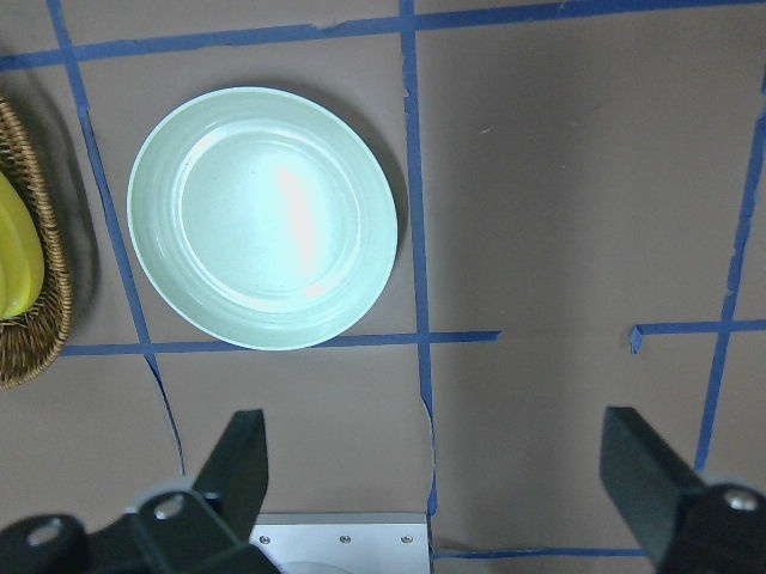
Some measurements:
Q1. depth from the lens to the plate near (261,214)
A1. Looks like 41.8 centimeters.

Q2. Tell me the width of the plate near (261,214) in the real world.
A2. It's about 19.6 centimeters across.

